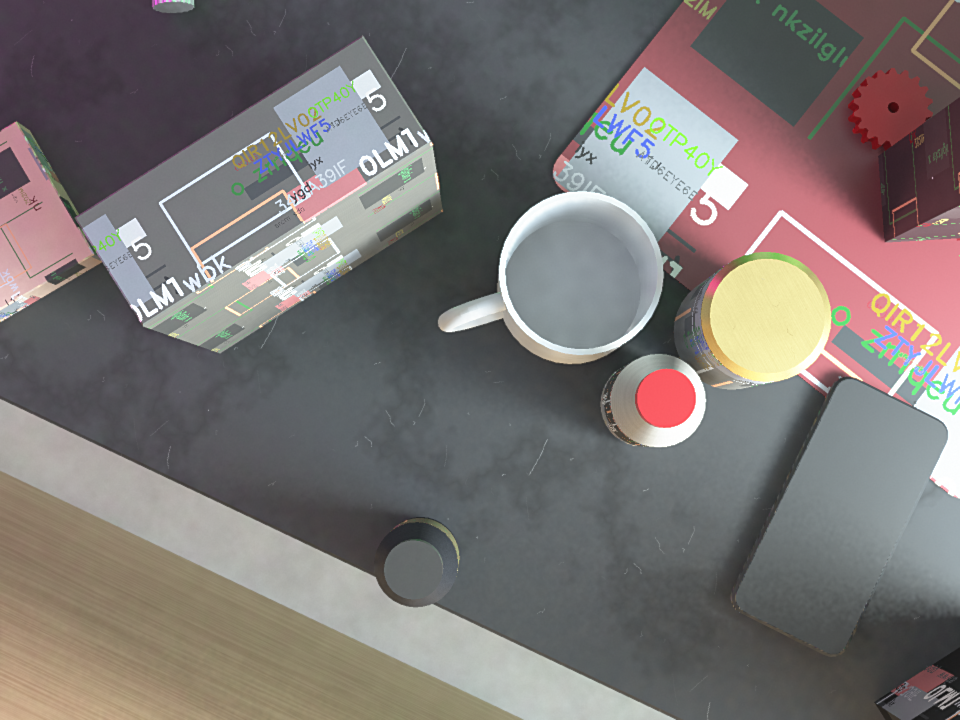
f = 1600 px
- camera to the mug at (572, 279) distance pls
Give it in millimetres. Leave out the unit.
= 926
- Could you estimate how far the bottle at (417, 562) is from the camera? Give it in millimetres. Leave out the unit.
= 818
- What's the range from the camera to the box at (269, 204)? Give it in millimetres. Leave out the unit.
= 718
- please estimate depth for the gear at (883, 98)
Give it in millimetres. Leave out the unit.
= 920
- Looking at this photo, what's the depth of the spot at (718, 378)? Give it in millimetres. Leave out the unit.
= 866
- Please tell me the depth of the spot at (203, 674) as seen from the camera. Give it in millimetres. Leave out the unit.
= 1134
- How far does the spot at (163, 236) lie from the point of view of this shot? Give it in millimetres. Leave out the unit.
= 717
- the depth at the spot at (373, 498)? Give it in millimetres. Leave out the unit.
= 925
